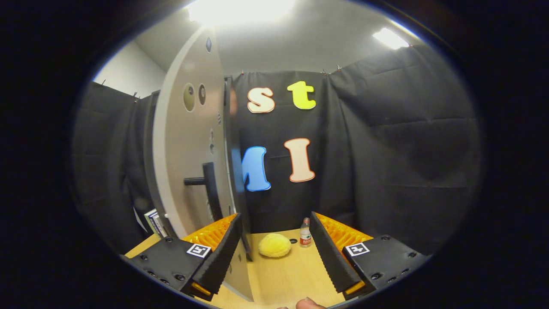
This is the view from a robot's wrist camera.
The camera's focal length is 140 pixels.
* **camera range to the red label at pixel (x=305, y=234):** 62.0 cm
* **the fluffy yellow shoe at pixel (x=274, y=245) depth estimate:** 58.3 cm
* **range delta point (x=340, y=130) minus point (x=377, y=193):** 24.9 cm
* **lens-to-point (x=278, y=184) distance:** 90.7 cm
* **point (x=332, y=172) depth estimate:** 87.4 cm
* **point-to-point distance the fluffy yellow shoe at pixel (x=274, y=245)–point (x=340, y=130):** 87.8 cm
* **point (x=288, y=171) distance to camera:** 90.8 cm
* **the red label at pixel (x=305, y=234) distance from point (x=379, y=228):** 43.1 cm
